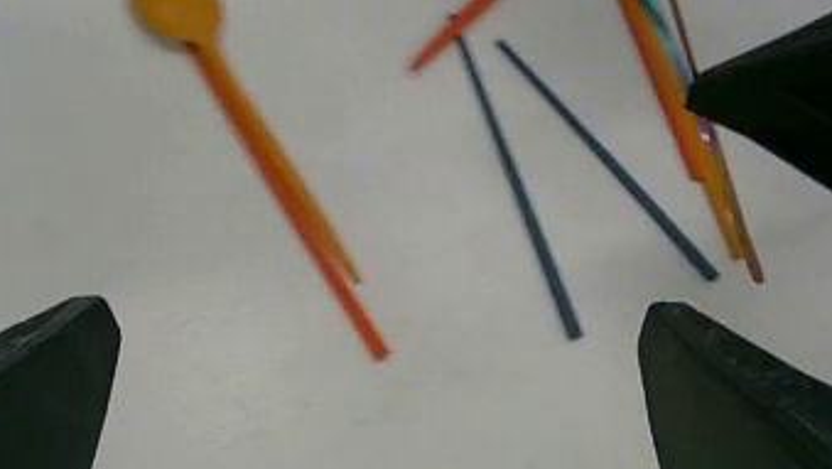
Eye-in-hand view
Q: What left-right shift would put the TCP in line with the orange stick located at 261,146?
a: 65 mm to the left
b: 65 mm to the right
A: a
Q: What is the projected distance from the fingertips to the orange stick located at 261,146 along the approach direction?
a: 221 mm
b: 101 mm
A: a
